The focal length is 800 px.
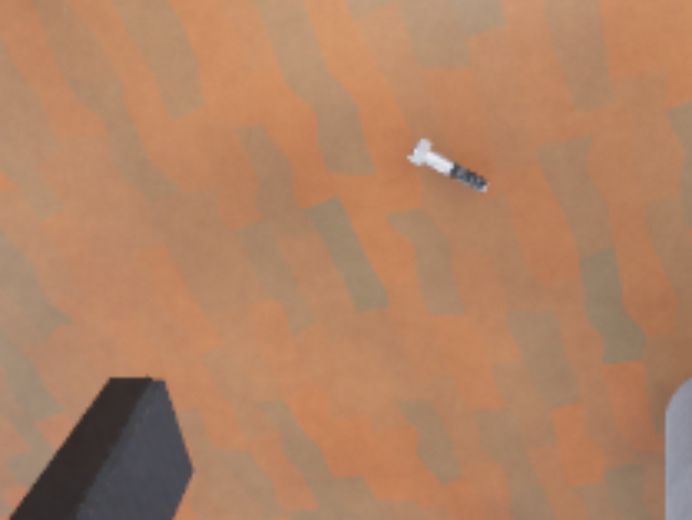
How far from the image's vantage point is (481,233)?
213mm

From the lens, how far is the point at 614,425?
239 mm

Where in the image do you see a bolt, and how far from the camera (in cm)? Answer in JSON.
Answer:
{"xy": [445, 163], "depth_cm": 19.8}

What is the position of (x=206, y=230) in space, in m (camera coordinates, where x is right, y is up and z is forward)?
(-0.037, 0.009, 0.233)

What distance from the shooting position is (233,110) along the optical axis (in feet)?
0.69

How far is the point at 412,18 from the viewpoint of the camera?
0.18m

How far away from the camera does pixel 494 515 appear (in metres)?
0.27

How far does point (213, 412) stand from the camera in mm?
273

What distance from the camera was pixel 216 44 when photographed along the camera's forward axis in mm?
201

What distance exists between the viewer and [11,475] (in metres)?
0.31
